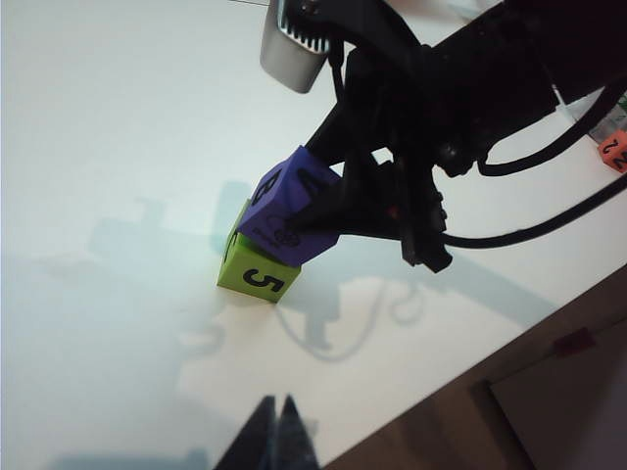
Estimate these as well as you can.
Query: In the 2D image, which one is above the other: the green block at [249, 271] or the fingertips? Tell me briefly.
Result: In the 2D image, the green block at [249, 271] is above the fingertips.
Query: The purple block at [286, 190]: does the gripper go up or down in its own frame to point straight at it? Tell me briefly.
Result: Go down.
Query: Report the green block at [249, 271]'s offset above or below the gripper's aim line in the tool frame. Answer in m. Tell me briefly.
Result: It's 0.100m down in the gripper's frame.
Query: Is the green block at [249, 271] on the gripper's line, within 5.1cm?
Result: no
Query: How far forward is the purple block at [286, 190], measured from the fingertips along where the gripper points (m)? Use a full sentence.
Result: Depth-wise, along the approach, the purple block at [286, 190] lies in front of the fingers by 0.190m.
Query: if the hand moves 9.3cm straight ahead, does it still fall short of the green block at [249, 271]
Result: yes
